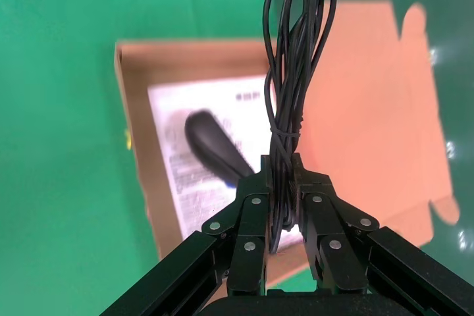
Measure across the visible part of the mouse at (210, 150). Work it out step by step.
Physical size ≈ 4.2 cm
Endpoints: (198, 160), (230, 137)
Apparent size = √((230 - 198)² + (160 - 137)²) = 39 px
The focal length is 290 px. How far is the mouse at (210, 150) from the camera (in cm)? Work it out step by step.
Distance from the camera = focal length × physical size / apparent size = 290 × 4.2 / 39 = 31.2 cm
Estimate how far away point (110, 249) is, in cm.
27.1
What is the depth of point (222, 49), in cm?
32.4
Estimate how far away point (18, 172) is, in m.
0.240
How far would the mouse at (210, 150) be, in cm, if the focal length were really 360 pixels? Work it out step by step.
Distance from the camera = focal length × physical size / apparent size = 360 × 4.2 / 39 = 38.8 cm
